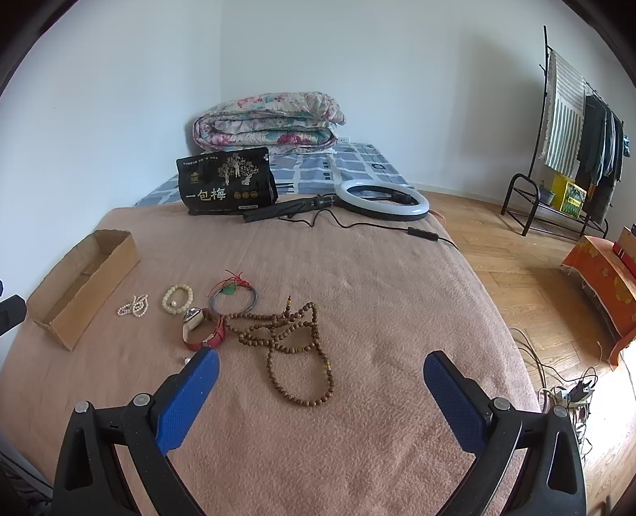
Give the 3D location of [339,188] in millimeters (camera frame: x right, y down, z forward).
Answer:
(57, -184, 630)

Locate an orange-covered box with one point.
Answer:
[602,279]

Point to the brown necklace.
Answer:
[293, 342]

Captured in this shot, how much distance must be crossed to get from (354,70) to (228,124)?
0.89 metres

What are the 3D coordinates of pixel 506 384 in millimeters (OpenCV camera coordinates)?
(246, 158, 219)

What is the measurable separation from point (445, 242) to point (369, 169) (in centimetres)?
59.2

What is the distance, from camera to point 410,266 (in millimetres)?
413

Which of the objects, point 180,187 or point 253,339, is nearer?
point 253,339

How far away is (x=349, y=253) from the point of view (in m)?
0.44

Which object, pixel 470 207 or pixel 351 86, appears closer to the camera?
pixel 351 86

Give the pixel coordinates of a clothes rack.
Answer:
(573, 130)

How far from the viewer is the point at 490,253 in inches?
42.42

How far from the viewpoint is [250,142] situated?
3.568 ft

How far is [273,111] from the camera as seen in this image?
0.99m

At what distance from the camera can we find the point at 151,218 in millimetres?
562

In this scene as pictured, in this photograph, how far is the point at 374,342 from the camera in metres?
0.29

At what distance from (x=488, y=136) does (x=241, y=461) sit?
2176 millimetres

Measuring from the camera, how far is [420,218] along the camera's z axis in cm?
56.8

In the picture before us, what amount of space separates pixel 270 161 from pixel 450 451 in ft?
3.66

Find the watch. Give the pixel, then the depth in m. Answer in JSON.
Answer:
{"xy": [203, 329], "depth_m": 0.292}

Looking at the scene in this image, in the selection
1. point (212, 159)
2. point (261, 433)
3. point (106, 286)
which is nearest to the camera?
point (261, 433)
